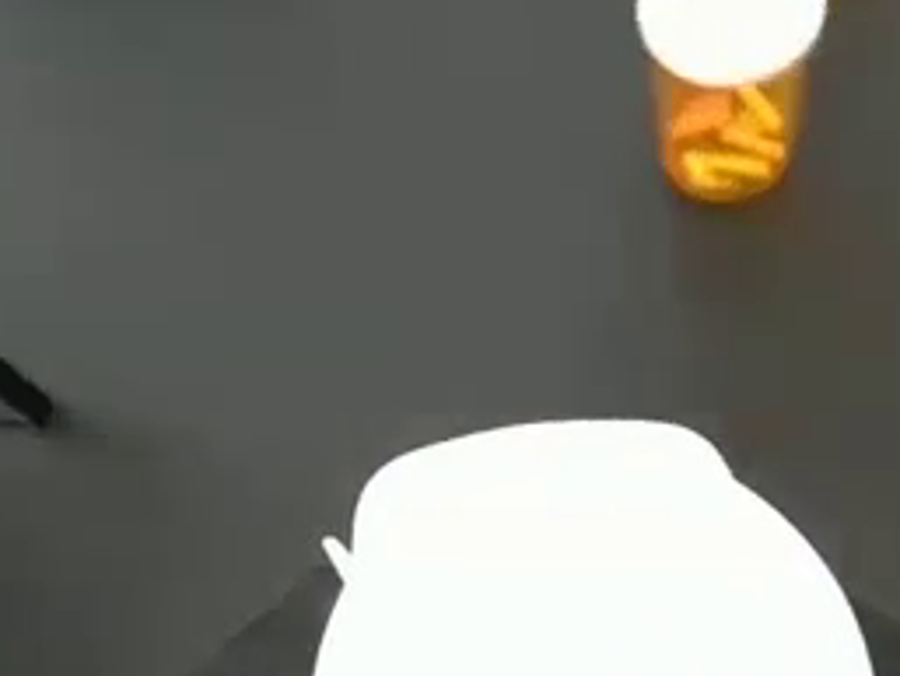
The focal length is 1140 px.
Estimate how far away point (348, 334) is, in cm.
35.5
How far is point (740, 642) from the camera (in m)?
0.08
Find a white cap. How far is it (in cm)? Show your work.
Location: (733, 1)
Edges: (639, 8), (824, 8)
Apparent size = 824 - 639 = 185 px
Physical size: about 4.7 cm
Distance = focal length * physical size / apparent size = 1140 * 4.7 / 185 = 29.0 cm
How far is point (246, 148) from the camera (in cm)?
39.1
